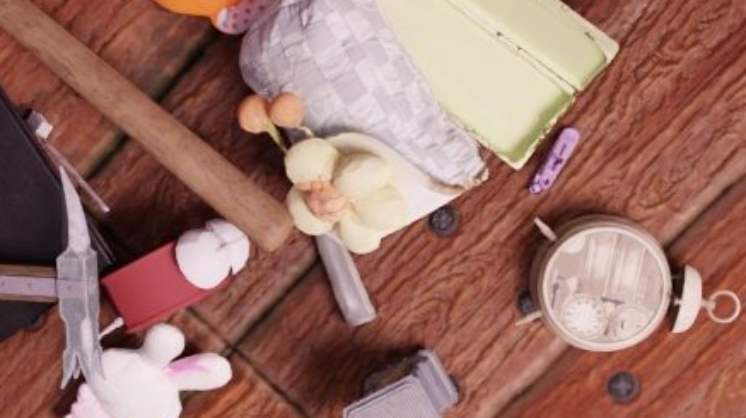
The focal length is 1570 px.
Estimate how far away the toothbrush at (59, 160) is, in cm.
103.6
